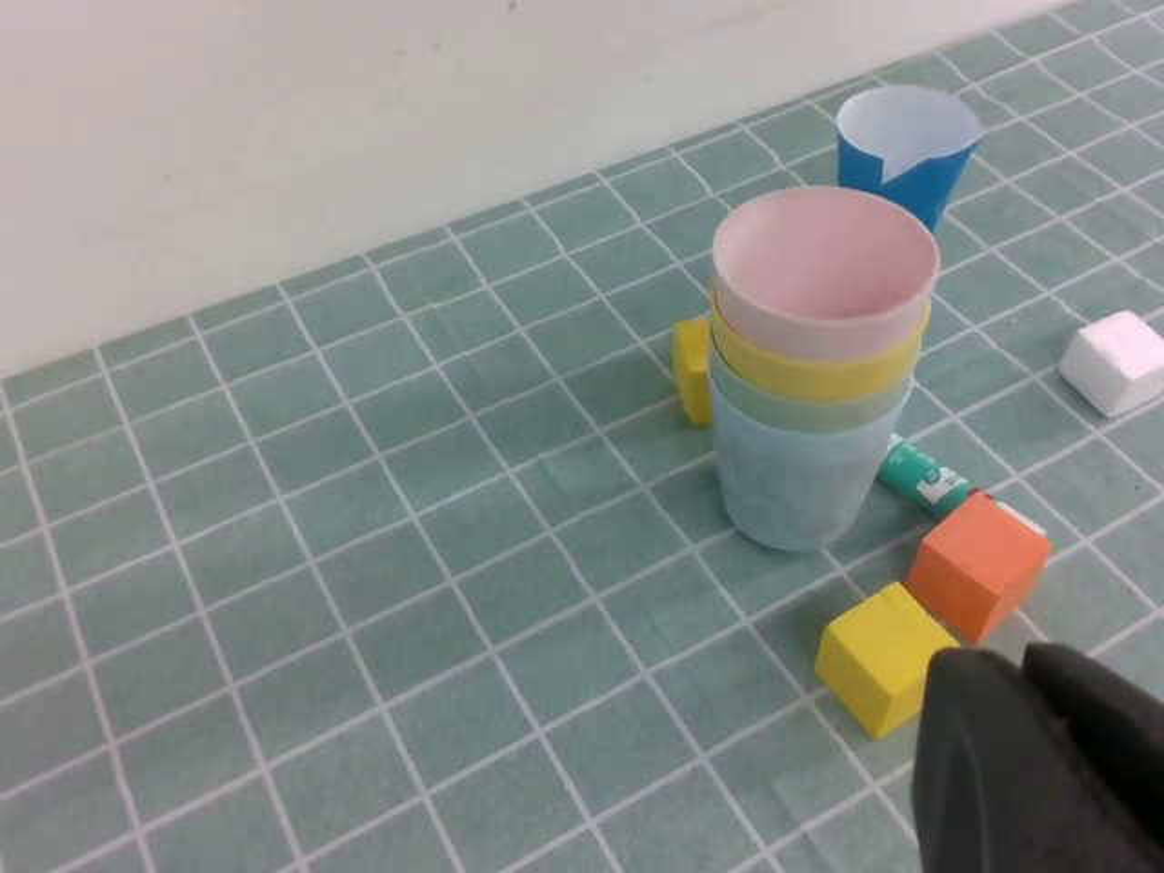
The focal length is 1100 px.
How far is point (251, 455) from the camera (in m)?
0.524
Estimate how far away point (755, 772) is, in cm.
41.1
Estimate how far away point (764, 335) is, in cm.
37.5
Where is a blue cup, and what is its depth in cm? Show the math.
Location: (906, 137)
Endpoints: (838, 113), (961, 172)
Size in pixels = sqrt((961 - 838)**2 + (172 - 113)**2) = 136 px
Physical size ~ 5.6 cm
Distance from the camera = focal length * physical size / size in pixels = 1100 * 5.6 / 136 = 45.3 cm
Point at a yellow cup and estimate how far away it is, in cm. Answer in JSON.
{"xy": [802, 381], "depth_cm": 38.0}
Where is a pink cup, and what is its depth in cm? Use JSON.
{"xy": [826, 271], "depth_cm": 41.9}
